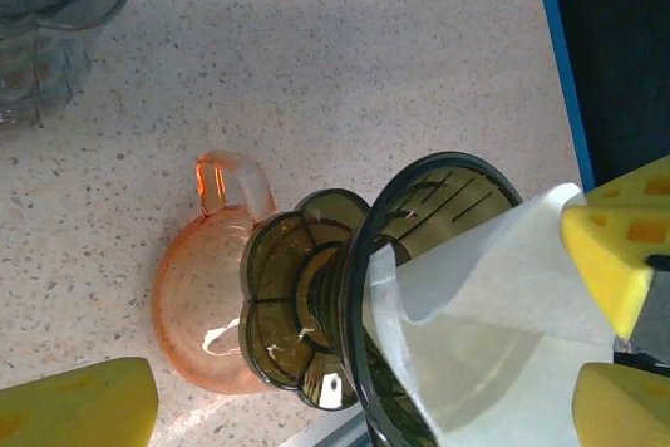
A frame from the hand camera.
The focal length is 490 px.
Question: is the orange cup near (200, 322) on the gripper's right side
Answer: Nope.

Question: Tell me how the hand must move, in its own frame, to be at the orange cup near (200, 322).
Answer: 9.0 cm left, 10.5 cm down, 14.1 cm forward.

